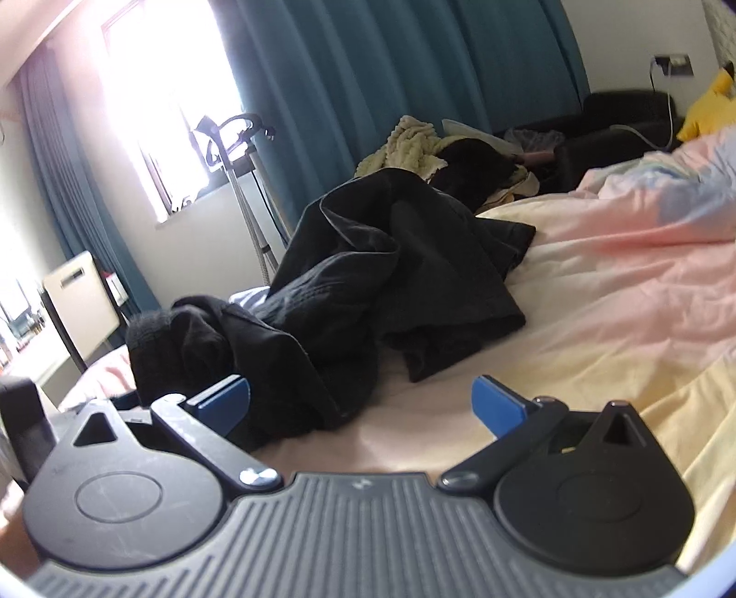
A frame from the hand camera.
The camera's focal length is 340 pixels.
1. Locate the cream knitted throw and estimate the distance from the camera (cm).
(409, 142), 113.2 centimeters
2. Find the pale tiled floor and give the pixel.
pale tiled floor not found
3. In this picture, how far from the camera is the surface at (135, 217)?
roughly 157.7 centimeters
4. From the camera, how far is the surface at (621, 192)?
roughly 35.4 centimeters
